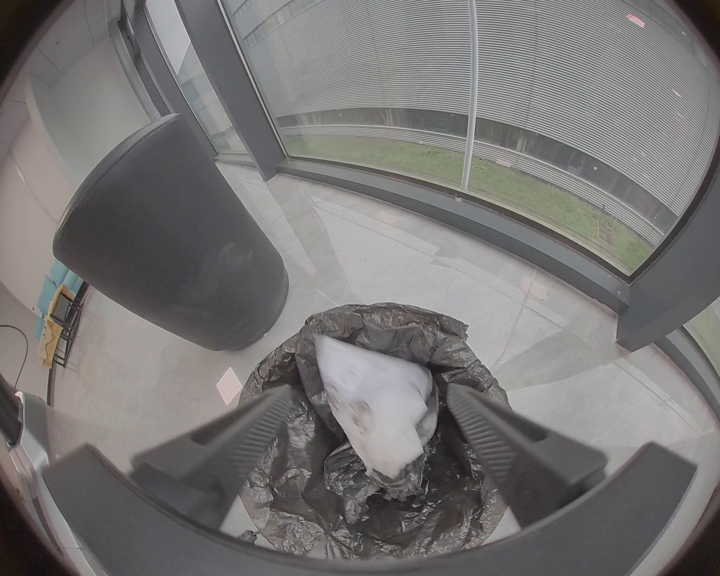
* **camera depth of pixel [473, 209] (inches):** 18.3
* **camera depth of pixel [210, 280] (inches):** 11.4
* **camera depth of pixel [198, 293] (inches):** 11.0
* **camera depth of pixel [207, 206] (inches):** 10.1
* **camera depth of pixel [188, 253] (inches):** 9.6
